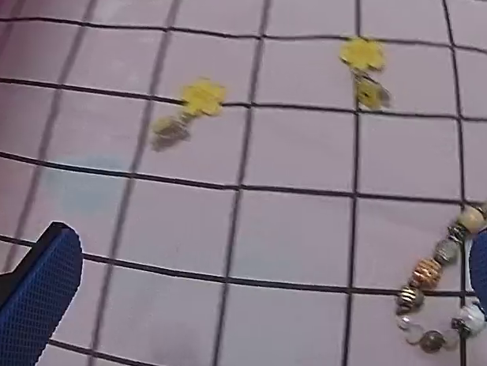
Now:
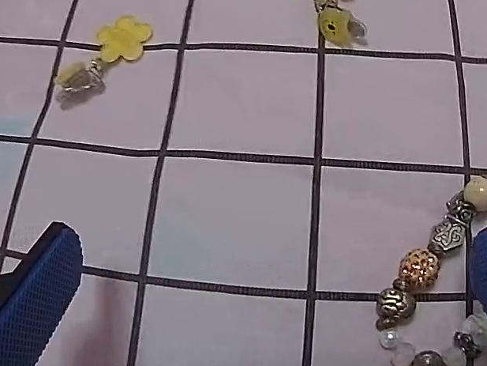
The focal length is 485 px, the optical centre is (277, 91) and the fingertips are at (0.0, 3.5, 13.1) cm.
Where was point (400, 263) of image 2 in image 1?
[414, 268]
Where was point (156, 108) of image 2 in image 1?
[233, 153]
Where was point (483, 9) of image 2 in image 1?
[481, 78]
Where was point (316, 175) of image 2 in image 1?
[354, 205]
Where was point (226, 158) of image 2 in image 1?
[287, 192]
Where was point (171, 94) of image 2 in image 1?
[244, 142]
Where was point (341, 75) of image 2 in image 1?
[372, 131]
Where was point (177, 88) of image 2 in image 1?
[249, 138]
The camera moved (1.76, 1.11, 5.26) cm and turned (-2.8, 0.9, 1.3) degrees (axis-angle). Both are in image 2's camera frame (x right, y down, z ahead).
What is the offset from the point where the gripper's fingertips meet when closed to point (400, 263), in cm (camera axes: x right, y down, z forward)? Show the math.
In image 1: (414, 268)
Lens distortion: too large to triangulate
Depth by eye ≈ 12.6 cm
Right of the camera ≈ 3.4 cm
Down from the camera ≈ 4.8 cm
Offset = (right, down, depth) − fingertips = (3.4, 4.8, 12.6) − (0.0, 3.5, 13.1) = (3.4, 1.3, -0.5) cm
Is that point where the fingertips would close? maybe
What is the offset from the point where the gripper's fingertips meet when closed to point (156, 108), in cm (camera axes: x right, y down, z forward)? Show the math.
In image 1: (233, 153)
Lens distortion: small
Without the rotation = (233, 153) rotated by (2.8, -0.9, -1.3) degrees = (227, 130)
Shift in x = 227 − 156 = 71 px
Pixels from centre = 227 − 277 = -50 px
Depth = (focal length × move right − pixels from centre × move ahead) ÷ shift = (485 × 1.76 − (-50) × 5.26) ÷ 71 = (853.6 − (-263)) ÷ 71 = 1116.6 ÷ 71 = 15.7 cm
Right of the camera = (x − centre x) × depth ÷ focal length = (156 − 277) × 15.7 ÷ 485 = -3.9 cm
Down from the camera = (y − centre y) × depth ÷ focal length = (108 − 91) × 15.7 ÷ 485 = 0.6 cm
Offset = (right, down, depth) − fingertips = (-3.9, 0.6, 15.7) − (0.0, 3.5, 13.1) = (-3.9, -2.9, 2.6) cm
Is that point where the fingertips would close? no
